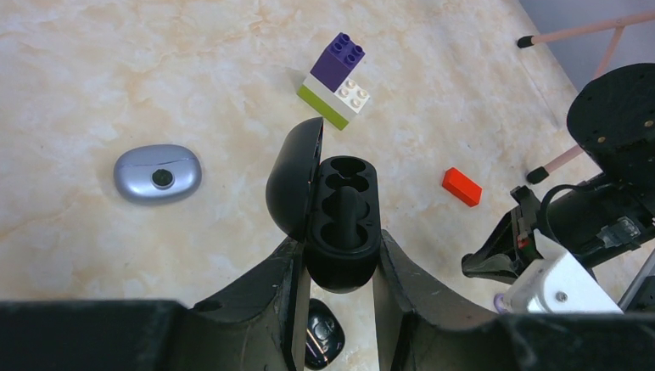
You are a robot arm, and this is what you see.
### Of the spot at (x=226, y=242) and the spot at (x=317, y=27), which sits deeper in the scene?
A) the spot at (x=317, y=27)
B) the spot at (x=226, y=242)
A

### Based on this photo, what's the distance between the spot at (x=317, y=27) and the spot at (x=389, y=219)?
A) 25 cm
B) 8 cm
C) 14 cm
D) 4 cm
A

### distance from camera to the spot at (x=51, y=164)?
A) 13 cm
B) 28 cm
B

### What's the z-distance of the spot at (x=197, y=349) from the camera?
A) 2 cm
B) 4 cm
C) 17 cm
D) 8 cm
B

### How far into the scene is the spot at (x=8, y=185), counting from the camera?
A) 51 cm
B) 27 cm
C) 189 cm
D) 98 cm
B

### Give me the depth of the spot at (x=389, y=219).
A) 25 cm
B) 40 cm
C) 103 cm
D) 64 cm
B

